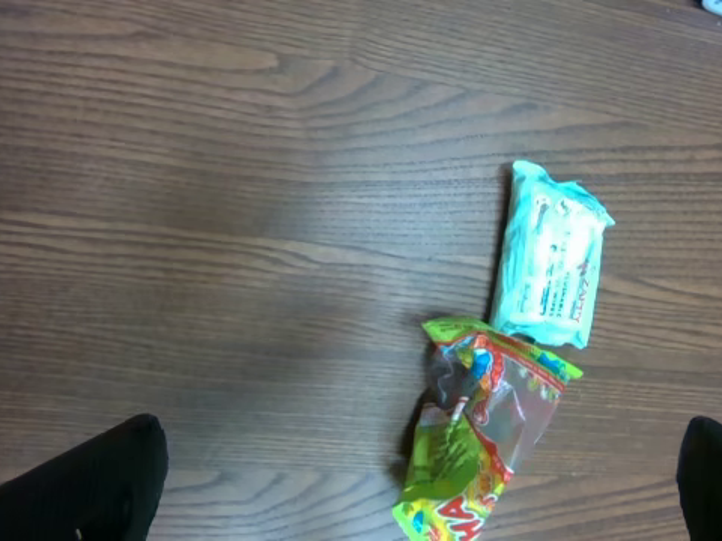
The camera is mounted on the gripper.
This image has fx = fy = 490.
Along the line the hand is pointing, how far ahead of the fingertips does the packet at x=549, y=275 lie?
Approximately 23 centimeters.
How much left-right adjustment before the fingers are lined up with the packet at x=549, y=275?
It comes to 9 centimeters right.
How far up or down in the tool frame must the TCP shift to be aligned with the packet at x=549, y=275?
Move the gripper 8 centimeters down.
